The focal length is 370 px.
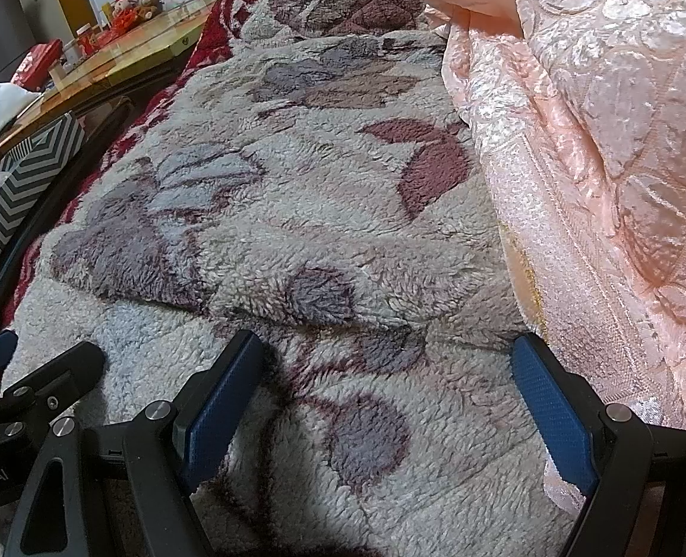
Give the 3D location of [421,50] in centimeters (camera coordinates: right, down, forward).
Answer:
(5.8, -17.9, 24.3)

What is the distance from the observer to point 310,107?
0.674 ft

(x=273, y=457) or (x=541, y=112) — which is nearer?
(x=273, y=457)

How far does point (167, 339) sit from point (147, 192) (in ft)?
0.348

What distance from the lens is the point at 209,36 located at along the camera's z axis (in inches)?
14.60

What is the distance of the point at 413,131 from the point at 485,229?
3.05 inches

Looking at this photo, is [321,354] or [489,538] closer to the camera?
[489,538]

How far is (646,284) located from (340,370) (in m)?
0.108

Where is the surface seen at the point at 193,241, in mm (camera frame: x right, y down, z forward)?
(-58, -13, 134)

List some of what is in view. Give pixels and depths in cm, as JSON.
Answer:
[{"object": "peach quilted cover", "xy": [676, 168], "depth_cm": 6.4}]

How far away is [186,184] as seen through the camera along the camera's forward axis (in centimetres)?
17.7

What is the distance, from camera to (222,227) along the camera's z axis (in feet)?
0.470

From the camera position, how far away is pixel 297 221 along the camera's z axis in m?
0.146

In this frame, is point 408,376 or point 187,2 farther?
point 187,2

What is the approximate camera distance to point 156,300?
132mm

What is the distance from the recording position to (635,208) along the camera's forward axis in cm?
8.3

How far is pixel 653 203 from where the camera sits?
0.246 ft

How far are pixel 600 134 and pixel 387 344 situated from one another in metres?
0.096
